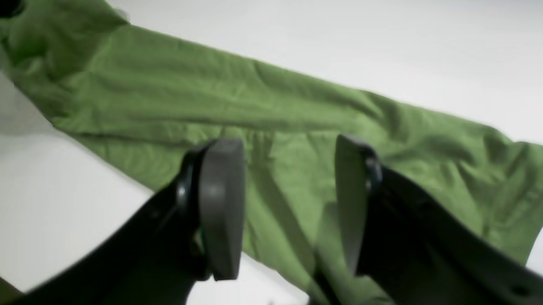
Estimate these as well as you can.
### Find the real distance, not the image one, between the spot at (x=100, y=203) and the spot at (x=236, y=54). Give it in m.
Around 0.213 m.

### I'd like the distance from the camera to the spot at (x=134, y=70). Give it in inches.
It's roughly 15.8 in from the lens.

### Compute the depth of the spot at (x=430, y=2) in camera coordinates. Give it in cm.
The camera is 36.9 cm from the spot at (x=430, y=2).

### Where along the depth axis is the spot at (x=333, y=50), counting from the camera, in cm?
Around 36.6 cm.

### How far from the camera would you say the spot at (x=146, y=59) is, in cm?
Roughly 40.3 cm from the viewpoint.

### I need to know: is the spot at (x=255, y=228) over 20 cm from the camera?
yes

